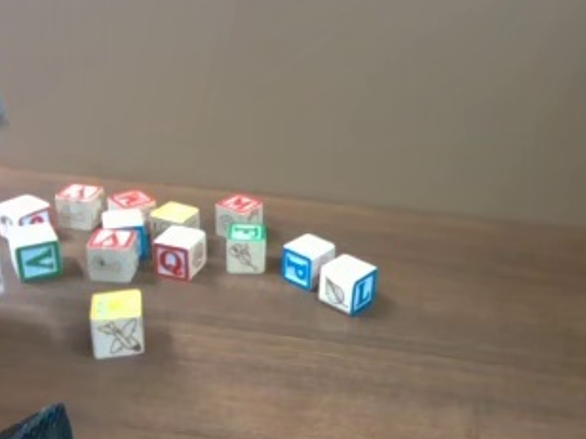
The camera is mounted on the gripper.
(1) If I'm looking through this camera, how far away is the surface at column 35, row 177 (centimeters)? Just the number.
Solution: 65.9
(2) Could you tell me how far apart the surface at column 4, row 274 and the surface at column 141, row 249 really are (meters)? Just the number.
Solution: 0.098
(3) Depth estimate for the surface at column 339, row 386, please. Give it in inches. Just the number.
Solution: 15.0
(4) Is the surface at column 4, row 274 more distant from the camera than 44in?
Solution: nope
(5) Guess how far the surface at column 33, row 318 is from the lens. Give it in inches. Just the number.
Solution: 17.2
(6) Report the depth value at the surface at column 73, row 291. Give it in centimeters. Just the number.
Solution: 46.9
